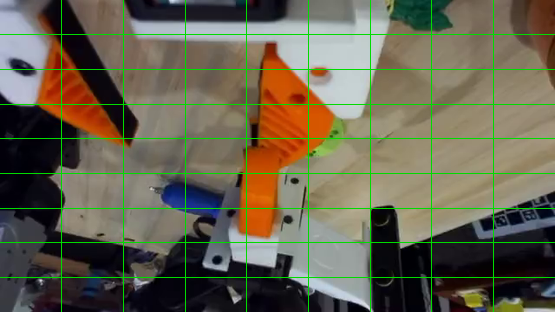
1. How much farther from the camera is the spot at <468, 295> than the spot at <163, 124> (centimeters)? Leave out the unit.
96.3
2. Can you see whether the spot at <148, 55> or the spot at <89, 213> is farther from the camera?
spot at <89, 213>
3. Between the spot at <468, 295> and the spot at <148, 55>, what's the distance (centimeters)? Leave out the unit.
162.6
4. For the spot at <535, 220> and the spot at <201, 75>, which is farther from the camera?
spot at <535, 220>
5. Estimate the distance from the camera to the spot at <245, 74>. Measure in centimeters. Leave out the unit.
36.4
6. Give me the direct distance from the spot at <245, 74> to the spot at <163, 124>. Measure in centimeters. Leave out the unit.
15.7
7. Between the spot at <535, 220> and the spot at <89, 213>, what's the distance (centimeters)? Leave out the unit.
158.5
